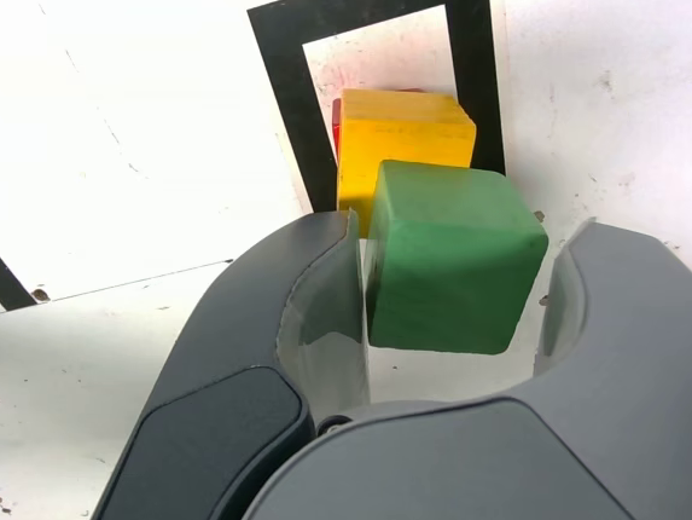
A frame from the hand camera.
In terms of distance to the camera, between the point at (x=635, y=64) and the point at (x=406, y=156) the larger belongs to the point at (x=635, y=64).
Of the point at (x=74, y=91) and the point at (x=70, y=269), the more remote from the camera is the point at (x=70, y=269).
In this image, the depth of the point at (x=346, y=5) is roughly 19.1 cm.
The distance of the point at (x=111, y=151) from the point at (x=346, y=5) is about 12.6 cm.
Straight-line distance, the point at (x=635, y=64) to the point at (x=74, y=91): 24.8 cm.
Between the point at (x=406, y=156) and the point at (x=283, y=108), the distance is 9.3 cm.
